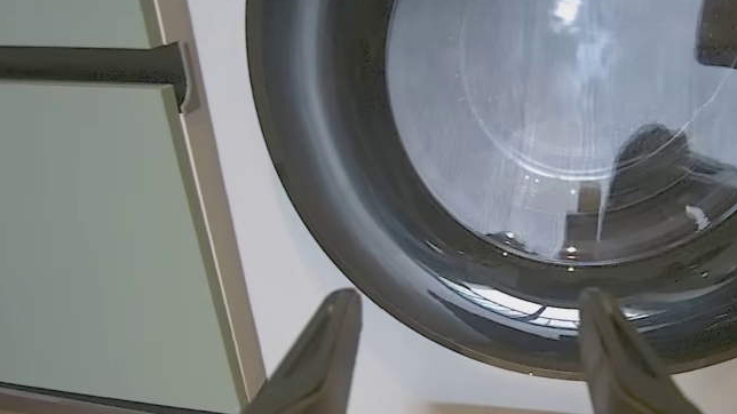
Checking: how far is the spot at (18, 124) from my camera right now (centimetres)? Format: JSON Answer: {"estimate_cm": 56.6}
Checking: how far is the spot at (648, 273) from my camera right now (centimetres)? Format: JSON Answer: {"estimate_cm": 43.1}
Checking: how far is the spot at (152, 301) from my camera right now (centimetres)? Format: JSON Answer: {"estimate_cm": 63.5}
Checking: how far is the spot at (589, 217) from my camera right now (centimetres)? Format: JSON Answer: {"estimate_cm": 45.1}
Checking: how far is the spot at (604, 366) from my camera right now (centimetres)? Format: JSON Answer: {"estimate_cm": 7.7}
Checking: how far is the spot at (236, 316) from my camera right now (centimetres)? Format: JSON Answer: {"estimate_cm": 61.8}
